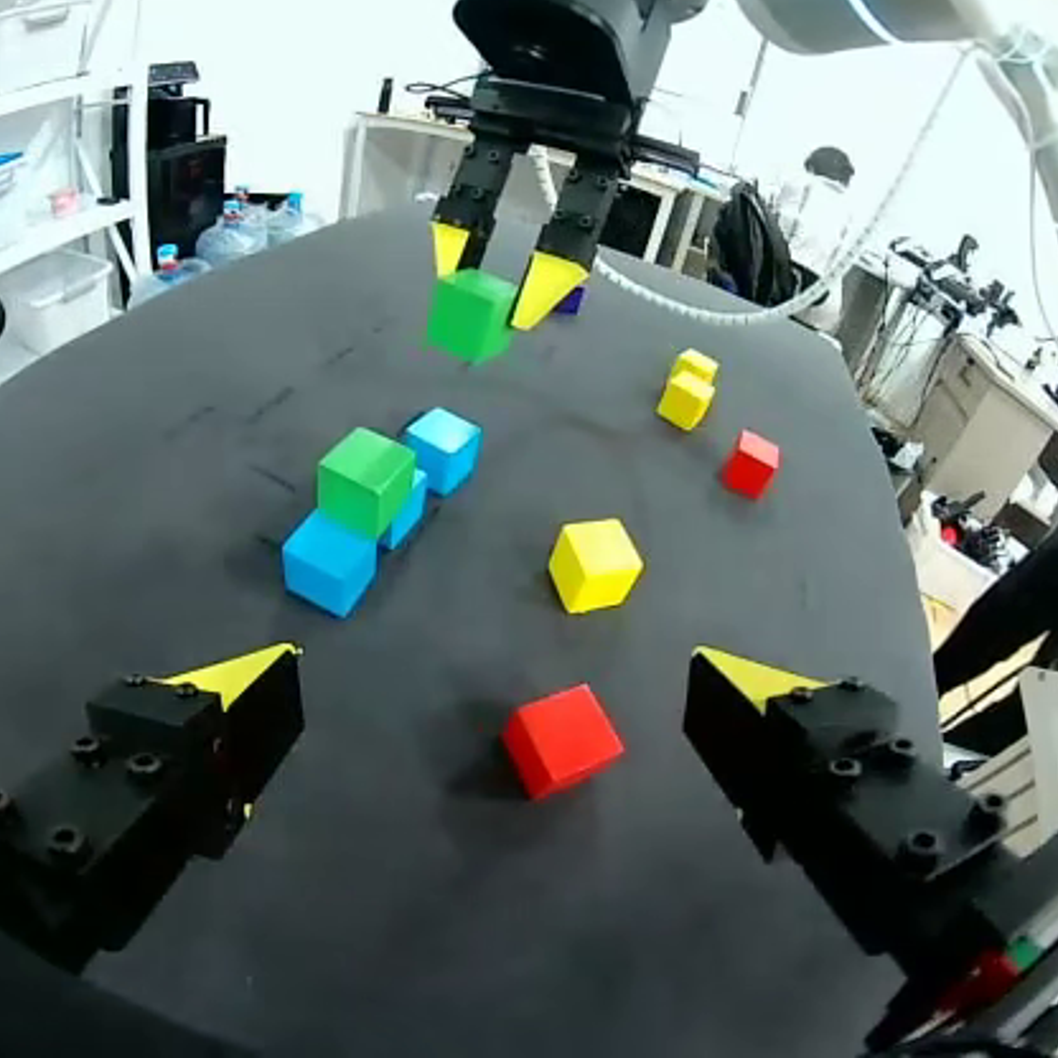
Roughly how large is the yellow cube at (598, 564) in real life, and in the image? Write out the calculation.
Real size ≈ 4.2 cm
Edges: (550, 572), (638, 559)
Size in pixels = √((638 − 550)² + (572 − 559)²) = 89 px
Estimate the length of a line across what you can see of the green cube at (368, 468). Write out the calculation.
Real size ≈ 4.1 cm
Edges: (341, 524), (384, 438)
Size in pixels = √((384 − 341)² + (524 − 438)²) = 96 px
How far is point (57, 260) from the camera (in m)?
1.22
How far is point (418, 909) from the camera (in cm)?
13.1
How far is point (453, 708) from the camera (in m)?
0.20
